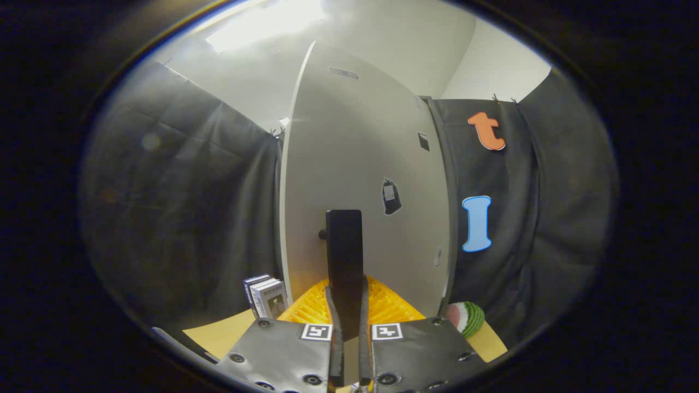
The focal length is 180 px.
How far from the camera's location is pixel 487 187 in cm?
64.1

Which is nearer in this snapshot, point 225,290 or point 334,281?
point 334,281

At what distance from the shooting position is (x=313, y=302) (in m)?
0.099

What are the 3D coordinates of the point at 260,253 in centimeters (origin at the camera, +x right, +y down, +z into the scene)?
(-54.5, 33.6, 90.8)

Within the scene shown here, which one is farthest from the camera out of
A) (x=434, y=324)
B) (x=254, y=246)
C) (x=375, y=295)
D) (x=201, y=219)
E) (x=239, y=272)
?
(x=254, y=246)

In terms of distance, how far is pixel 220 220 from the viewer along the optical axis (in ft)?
2.291

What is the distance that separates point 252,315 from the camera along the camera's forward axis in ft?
2.014

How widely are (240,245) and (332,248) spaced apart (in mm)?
924

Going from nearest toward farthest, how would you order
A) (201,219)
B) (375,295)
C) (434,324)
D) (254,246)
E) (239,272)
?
1. (434,324)
2. (375,295)
3. (201,219)
4. (239,272)
5. (254,246)

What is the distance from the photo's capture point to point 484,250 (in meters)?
0.649

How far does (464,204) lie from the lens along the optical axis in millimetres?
697

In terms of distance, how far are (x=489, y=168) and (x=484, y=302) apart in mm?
811

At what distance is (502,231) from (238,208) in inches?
52.41

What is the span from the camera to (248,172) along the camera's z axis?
0.897m

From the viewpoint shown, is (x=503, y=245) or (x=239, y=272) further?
(x=239, y=272)

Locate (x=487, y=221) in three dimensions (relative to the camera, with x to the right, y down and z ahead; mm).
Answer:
(605, 93, 643)

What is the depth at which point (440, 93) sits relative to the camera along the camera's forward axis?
1.657 m

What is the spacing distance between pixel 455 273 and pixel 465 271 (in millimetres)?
56

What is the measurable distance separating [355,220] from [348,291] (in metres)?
0.062

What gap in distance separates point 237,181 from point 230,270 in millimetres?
546

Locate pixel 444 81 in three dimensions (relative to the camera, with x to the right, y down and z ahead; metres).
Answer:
(1.050, -1.620, 1.389)

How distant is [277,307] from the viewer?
623mm
